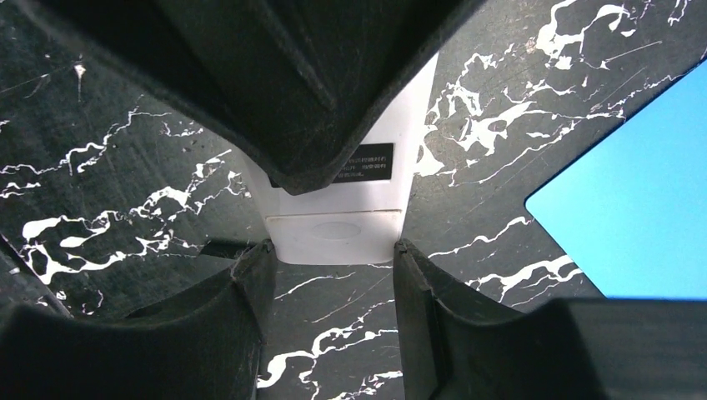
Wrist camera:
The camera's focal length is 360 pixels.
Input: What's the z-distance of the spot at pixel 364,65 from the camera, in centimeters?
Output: Approx. 6.7 centimeters.
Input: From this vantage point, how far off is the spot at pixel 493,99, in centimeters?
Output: Approx. 18.1 centimeters.
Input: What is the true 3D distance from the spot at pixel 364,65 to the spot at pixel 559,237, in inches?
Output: Approx. 7.5 inches.
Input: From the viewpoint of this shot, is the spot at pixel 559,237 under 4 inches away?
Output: Nope.
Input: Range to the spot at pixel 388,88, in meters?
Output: Approx. 0.070 meters.
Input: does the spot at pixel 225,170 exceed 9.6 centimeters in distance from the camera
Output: Yep.
